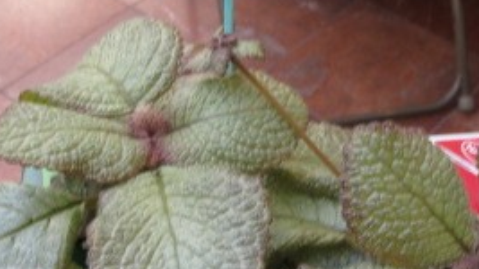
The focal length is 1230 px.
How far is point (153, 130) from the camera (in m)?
0.461
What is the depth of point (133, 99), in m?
0.467
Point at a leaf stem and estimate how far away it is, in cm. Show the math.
Pixel: (286, 117)
Edge pixels: (230, 54), (341, 176)
Span in pixels = √((341 - 230)² + (176 - 54)²) = 165 px
Physical span ≈ 6.2 cm
Depth = focal length × physical span / span in pixels = 1230 × 6.2 / 165 = 46.2 cm
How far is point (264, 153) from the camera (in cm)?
45.0
